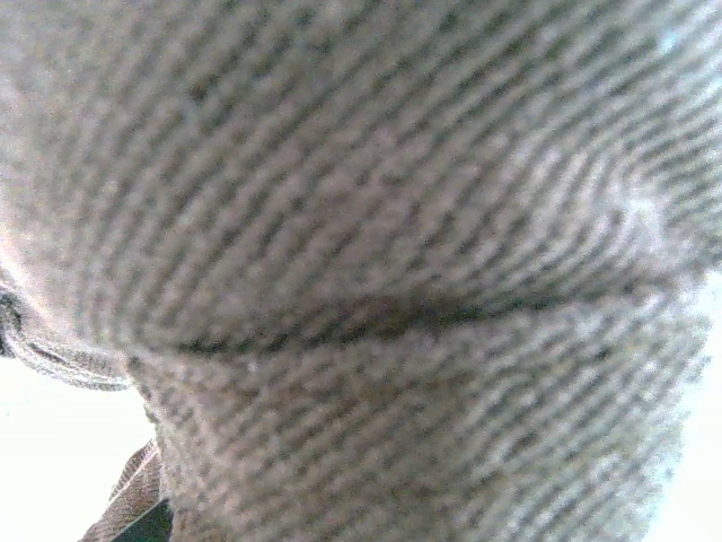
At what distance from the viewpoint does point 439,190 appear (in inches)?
1.90

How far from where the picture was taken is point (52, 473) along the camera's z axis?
0.246 m

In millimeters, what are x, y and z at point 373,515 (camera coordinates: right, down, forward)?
(2, 31, 57)

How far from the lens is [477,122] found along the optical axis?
47mm

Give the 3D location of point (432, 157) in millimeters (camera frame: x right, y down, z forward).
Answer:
(8, -13, 48)

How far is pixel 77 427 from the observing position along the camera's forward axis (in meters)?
0.253

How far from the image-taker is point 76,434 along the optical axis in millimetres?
253

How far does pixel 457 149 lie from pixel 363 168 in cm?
1.0

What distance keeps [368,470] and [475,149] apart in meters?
0.041

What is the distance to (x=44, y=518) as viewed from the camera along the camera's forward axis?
247 millimetres

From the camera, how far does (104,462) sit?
273 millimetres

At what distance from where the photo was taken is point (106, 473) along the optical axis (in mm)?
276

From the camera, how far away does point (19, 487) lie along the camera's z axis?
9.13 inches

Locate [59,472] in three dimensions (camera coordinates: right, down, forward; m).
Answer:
(-0.171, 0.112, 0.249)
